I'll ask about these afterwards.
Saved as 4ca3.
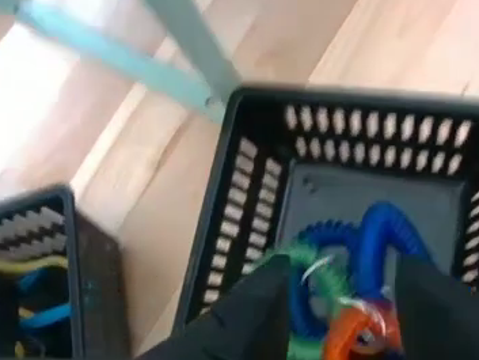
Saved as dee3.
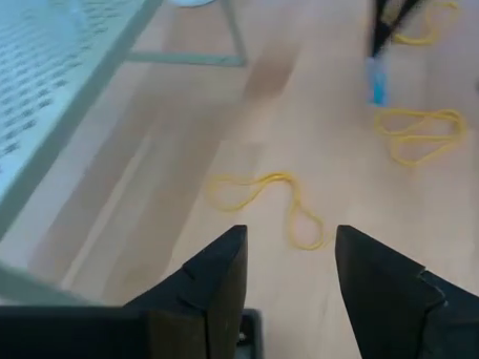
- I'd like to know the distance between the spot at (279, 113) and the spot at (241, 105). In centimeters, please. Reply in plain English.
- Somewhere around 4.5 cm.
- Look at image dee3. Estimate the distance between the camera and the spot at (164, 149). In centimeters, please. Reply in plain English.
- About 37.0 cm from the camera.
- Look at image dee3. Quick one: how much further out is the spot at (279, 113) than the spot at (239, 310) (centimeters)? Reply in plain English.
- Close to 26.6 cm.
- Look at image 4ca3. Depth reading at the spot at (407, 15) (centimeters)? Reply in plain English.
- It's roughly 22.2 cm from the lens.
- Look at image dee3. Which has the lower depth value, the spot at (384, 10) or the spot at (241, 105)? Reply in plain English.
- The spot at (384, 10), I think.
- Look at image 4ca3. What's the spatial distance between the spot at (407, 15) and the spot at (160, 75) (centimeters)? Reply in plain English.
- About 14.1 cm.
